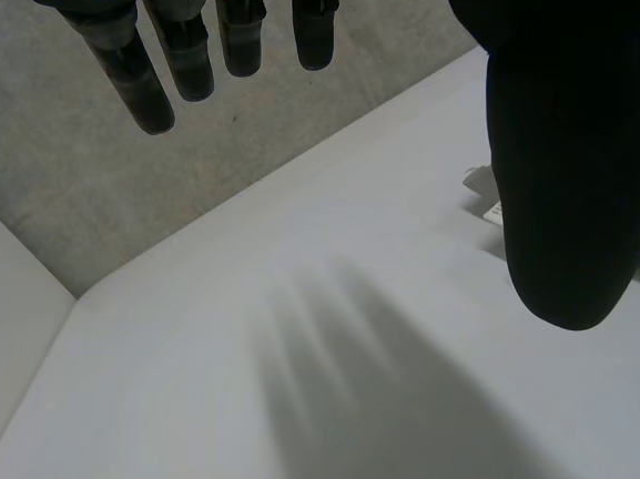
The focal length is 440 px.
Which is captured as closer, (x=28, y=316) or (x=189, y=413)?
(x=189, y=413)

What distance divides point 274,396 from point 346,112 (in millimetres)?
540

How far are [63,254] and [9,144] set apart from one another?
16.9 centimetres

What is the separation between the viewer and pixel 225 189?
0.694 metres

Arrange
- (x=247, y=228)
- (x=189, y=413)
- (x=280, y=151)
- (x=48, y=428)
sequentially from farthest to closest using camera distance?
(x=280, y=151)
(x=247, y=228)
(x=48, y=428)
(x=189, y=413)

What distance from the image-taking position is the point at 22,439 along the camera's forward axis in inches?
15.14

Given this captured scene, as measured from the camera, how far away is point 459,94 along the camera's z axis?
0.562 m

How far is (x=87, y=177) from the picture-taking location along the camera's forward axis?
63.8cm

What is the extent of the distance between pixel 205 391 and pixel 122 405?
0.091 metres

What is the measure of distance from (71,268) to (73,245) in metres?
0.038

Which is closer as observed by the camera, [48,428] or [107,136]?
[48,428]

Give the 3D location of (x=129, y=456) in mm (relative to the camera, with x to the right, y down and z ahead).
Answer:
(-125, 143, 288)

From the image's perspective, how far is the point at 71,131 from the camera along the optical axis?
615 millimetres

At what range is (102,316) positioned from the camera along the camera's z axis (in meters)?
0.543

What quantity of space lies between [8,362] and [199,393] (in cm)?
30.4

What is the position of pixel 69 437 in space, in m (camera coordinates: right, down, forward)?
(-0.198, 0.157, 0.347)

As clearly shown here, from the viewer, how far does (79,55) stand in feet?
1.930

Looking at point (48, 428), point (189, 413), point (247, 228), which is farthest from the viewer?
point (247, 228)

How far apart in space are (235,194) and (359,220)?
34.3 centimetres

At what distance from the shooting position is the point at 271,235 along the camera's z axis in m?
0.482

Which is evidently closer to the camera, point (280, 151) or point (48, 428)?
point (48, 428)

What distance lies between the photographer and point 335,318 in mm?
297

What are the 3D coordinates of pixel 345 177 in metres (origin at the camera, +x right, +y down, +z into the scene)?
(0.030, -0.073, 0.516)
